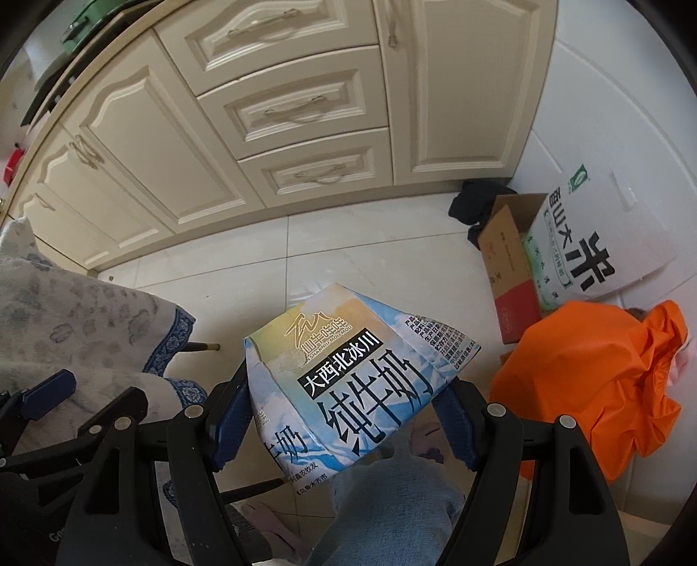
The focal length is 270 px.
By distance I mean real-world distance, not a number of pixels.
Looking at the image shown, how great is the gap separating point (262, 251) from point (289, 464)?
855mm

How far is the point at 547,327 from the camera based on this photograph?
0.967ft

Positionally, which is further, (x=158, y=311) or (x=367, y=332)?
(x=158, y=311)

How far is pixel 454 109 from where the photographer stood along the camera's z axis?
19.52 inches

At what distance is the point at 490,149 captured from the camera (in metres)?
0.609

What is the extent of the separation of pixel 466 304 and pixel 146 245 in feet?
3.984

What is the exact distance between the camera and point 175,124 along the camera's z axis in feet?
1.527

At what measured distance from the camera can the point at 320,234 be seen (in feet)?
2.785

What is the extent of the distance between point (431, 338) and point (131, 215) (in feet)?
3.458

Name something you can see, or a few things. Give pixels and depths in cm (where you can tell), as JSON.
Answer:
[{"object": "white rice sack", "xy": [592, 235]}, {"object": "cardboard box", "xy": [509, 270], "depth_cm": 55.3}, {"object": "orange bag", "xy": [579, 379]}]

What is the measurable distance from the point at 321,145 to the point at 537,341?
2.046 ft

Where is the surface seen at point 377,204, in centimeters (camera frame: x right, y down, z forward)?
(11.5, -27.0, 85.3)

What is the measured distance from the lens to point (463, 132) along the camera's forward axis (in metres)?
0.562

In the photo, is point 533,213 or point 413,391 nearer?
point 413,391

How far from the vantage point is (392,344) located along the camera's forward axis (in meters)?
0.089

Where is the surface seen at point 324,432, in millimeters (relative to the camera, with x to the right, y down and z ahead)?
(-5, 43, 71)

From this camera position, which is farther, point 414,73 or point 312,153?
point 312,153

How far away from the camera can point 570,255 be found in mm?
348
